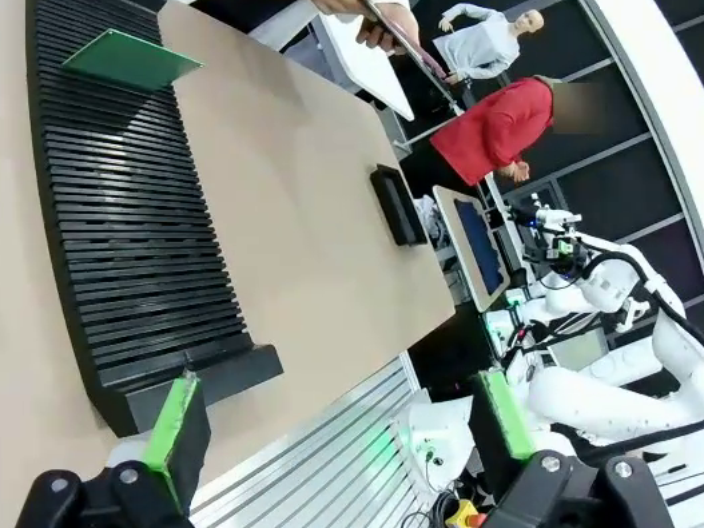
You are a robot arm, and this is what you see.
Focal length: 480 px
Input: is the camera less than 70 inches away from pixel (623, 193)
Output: no
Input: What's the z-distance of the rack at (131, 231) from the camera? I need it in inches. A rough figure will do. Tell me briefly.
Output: 14 inches.
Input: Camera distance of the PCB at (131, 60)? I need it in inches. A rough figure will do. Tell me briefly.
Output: The PCB at (131, 60) sits about 15 inches away.
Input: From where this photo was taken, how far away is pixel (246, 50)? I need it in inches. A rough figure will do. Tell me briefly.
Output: Maybe 28 inches.
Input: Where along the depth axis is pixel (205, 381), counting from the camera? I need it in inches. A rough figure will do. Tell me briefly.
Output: The camera is 14 inches from pixel (205, 381).
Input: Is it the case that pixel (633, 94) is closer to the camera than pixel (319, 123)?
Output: no
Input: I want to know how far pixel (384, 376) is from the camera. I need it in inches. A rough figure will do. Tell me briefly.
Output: Roughly 41 inches.
